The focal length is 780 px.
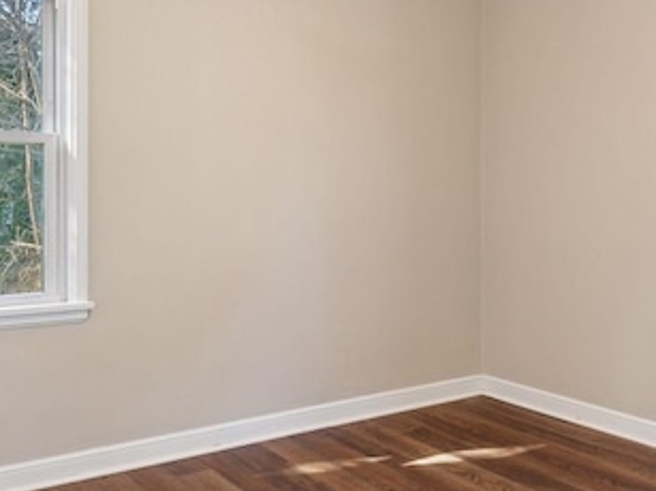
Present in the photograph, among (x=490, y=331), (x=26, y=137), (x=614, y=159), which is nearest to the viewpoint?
(x=26, y=137)

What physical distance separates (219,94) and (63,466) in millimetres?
1717

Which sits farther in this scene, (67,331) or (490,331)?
(490,331)

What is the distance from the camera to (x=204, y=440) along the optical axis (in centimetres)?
360

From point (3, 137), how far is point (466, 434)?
248cm

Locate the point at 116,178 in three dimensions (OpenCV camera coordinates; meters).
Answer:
(-0.89, -0.29, 3.31)

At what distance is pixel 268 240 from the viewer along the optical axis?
375 cm

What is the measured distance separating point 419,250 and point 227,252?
115 cm

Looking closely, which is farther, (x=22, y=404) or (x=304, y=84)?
(x=304, y=84)

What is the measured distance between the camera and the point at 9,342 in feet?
10.3

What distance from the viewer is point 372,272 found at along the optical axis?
4.10 meters

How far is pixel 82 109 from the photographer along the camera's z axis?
10.5 ft

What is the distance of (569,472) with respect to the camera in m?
3.32

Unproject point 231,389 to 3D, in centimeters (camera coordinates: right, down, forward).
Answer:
(-44, 67, 368)

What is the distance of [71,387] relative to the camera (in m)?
3.28

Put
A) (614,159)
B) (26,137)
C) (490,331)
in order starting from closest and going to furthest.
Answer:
(26,137) → (614,159) → (490,331)

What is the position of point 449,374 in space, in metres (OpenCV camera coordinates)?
(0.69, 0.72, 4.43)

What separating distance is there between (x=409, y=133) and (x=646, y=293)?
1447 millimetres

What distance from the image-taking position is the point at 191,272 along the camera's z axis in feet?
11.6

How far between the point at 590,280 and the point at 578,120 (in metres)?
0.81

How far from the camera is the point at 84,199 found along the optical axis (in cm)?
323

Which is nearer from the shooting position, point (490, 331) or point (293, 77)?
point (293, 77)

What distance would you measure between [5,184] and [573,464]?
8.72ft
